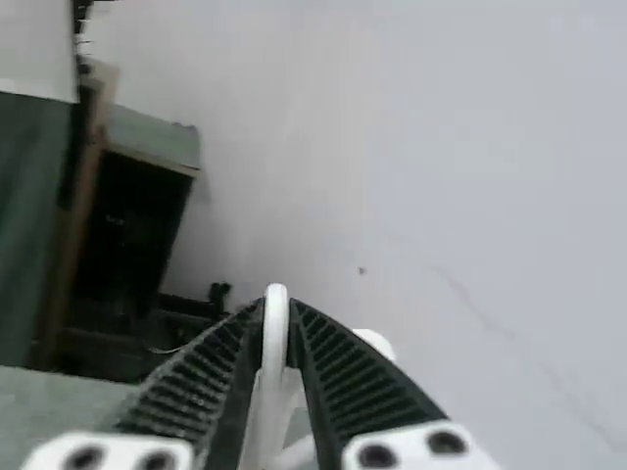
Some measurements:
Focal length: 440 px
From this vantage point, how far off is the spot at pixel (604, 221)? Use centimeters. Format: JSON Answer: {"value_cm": 50.5}
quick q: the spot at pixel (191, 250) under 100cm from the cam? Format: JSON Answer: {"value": false}
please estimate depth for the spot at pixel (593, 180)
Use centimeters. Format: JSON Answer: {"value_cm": 52.5}
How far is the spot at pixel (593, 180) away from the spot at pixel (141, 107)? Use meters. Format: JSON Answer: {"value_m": 1.570}
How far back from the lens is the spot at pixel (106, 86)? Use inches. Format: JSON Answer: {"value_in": 44.3}
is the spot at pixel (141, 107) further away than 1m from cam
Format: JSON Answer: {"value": true}
